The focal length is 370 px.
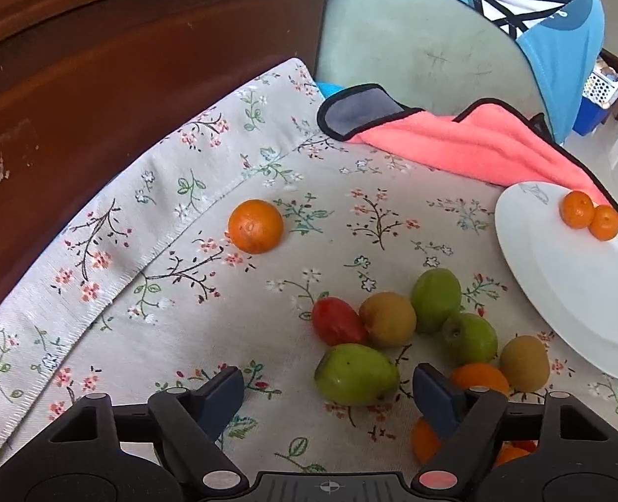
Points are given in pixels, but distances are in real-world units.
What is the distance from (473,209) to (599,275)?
12.3 cm

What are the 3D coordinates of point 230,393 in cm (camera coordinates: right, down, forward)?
(-2.8, 4.9, 12.0)

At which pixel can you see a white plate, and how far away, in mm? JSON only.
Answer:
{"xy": [593, 298], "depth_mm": 213}

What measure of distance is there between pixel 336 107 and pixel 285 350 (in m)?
0.246

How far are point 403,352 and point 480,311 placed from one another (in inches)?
2.33

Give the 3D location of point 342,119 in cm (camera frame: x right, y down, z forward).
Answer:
(3.0, -12.3, 32.9)

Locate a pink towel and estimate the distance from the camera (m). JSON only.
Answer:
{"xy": [469, 144], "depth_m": 0.299}

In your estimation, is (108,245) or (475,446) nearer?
(475,446)

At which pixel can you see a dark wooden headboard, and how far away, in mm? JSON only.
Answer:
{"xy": [108, 80], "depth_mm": 180}

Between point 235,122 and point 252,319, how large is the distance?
15.9 cm

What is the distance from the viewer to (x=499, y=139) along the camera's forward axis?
29.7cm

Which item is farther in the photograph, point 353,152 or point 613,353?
point 353,152

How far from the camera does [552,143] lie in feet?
0.978

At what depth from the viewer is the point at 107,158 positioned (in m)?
0.208

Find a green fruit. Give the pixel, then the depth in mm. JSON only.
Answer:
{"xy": [356, 375], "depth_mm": 146}

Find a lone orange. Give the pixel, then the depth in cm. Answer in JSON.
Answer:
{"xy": [256, 226], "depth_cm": 20.3}

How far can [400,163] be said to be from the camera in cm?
30.4

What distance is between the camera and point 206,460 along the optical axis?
6.4 cm

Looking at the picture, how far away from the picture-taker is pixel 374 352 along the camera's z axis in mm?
154

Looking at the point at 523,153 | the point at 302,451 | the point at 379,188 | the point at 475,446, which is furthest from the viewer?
the point at 523,153

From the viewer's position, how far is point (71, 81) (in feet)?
0.514

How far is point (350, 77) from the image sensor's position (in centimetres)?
42.7
